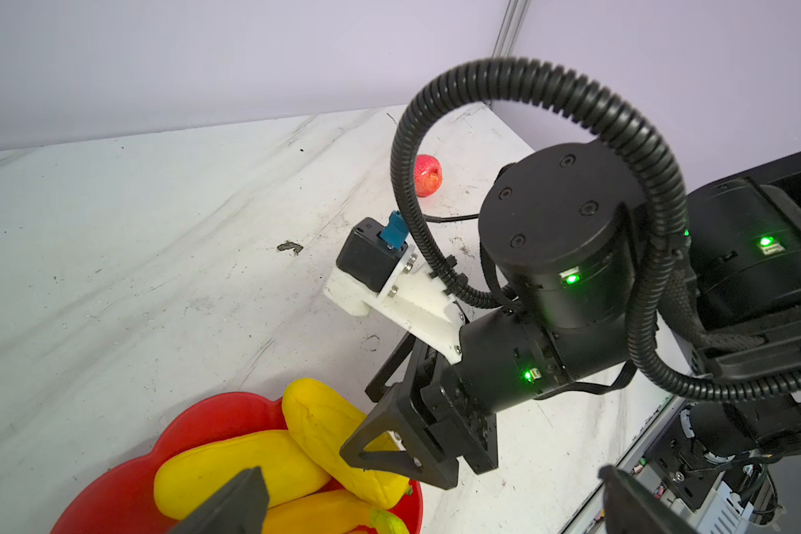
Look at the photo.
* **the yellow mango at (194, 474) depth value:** 243 mm
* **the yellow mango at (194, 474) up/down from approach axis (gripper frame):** down 127 mm
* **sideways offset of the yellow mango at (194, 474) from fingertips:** left 172 mm
